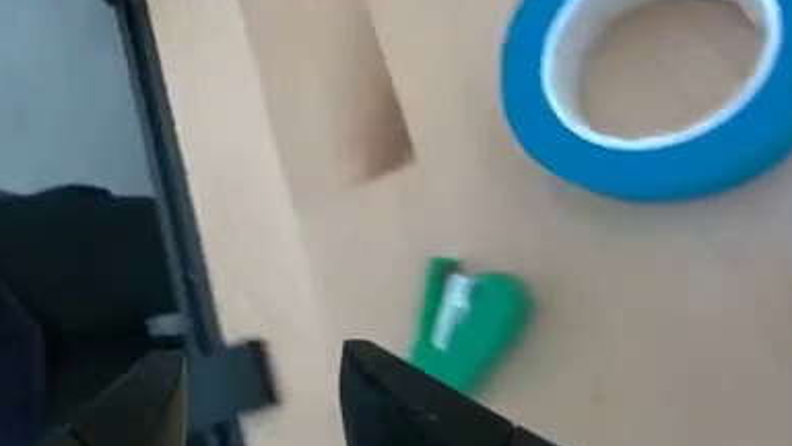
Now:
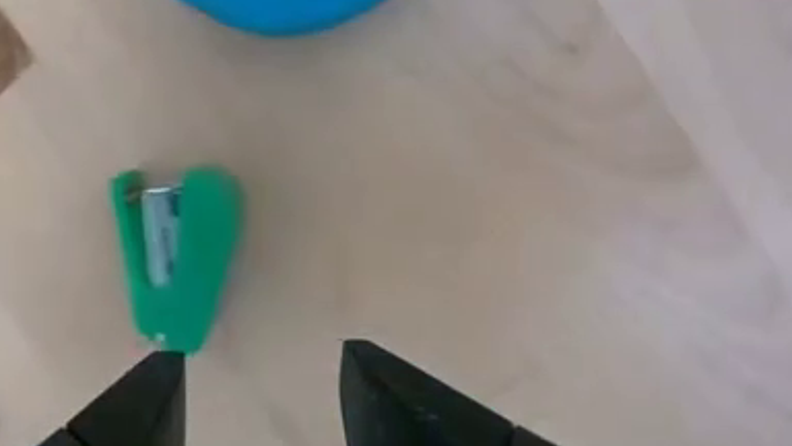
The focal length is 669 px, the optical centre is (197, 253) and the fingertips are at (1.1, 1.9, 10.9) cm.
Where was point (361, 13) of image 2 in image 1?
[690, 198]
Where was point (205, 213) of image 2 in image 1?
[487, 308]
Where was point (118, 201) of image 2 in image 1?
[431, 275]
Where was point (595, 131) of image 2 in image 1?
out of view
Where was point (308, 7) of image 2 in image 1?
[638, 182]
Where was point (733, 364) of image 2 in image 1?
out of view
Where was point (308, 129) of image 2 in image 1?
[611, 275]
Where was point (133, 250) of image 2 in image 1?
[427, 314]
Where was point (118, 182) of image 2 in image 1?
[435, 263]
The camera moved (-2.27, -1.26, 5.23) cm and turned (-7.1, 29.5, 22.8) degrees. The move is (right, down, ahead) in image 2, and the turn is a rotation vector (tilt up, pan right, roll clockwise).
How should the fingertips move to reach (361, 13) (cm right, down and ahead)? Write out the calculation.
Same point in image 1: (690, 198)
Lens distortion: small
Corrected for the turn = (690, 198) rotated by (7.1, -29.5, -22.8) degrees = (229, 34)
Disparity in x = 229 − 361 = -132 px
Pixels from centre = 229 − 197 = 32 px
Depth = (focal length × move right − pixels from centre × move ahead) ÷ disparity = (669 × (-2.27) − 32 × 5.23) ÷ (-132) = (-1518.63 − 167.36) ÷ (-132) = -1685.99 ÷ (-132) = 12.8 cm
Right of the camera = (x − centre x) × depth ÷ focal length = (361 − 197) × 12.8 ÷ 669 = 3.1 cm
Down from the camera = (y − centre y) × depth ÷ focal length = (13 − 253) × 12.8 ÷ 669 = -4.6 cm
From the fingertips = (right, down, depth) − fingertips = (3.1, -4.6, 12.8) − (1.1, 1.9, 10.9) = (2.0, -6.5, 1.9) cm
Would the fingertips close on that exact spot? no
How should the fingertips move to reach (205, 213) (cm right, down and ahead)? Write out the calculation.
Same point in image 1: (487, 308)
Lens distortion: small
Corrected for the turn = (487, 308) rotated by (7.1, -29.5, -22.8) degrees = (117, 182)
Disparity in x = 117 − 205 = -88 px
Pixels from centre = 117 − 197 = -80 px
Depth = (focal length × move right − pixels from centre × move ahead) ÷ disparity = (669 × (-2.27) − (-80) × 5.23) ÷ (-88) = (-1518.63 − (-418.4)) ÷ (-88) = -1100.23 ÷ (-88) = 12.5 cm
Right of the camera = (x − centre x) × depth ÷ focal length = (205 − 197) × 12.5 ÷ 669 = 0.1 cm
Down from the camera = (y − centre y) × depth ÷ focal length = (213 − 253) × 12.5 ÷ 669 = -0.7 cm
From the fingertips = (right, down, depth) − fingertips = (0.1, -0.7, 12.5) − (1.1, 1.9, 10.9) = (-1.0, -2.6, 1.6) cm
Would the fingertips close on that exact spot? no
